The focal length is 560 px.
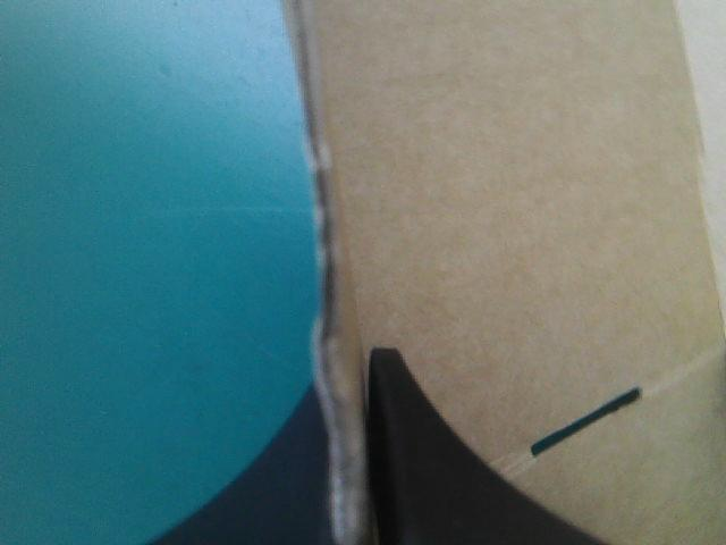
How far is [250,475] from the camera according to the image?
0.074 metres

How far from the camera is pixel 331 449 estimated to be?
8.2cm

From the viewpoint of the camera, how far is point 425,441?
0.082m

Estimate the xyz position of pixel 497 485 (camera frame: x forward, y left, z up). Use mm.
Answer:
(70, -17, -30)

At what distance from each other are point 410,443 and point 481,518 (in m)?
0.020

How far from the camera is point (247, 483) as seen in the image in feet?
0.236

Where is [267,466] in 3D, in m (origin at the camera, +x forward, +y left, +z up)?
(0.076, 0.012, -0.030)

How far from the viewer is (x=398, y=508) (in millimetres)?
66

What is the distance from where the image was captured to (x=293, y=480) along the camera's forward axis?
0.071 meters

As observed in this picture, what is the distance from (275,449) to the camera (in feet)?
0.266

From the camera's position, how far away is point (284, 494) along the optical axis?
6.8 centimetres

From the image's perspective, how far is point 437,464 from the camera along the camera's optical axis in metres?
0.075

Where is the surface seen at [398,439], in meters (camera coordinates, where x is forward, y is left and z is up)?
(0.082, -0.006, -0.028)
